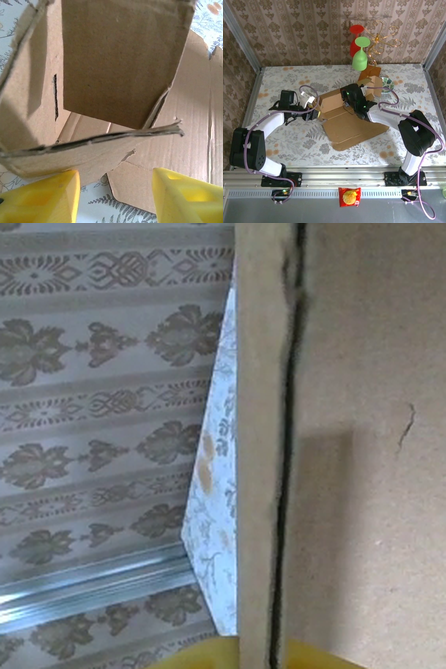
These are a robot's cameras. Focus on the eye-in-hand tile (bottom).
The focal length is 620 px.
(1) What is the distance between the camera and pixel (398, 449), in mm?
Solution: 104 mm
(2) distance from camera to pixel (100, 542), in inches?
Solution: 28.8 in
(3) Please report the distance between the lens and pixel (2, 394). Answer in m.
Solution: 0.508 m
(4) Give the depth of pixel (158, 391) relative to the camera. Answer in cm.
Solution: 57.1 cm
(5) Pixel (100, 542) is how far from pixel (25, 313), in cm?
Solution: 34.5 cm
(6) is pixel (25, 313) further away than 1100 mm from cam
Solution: no
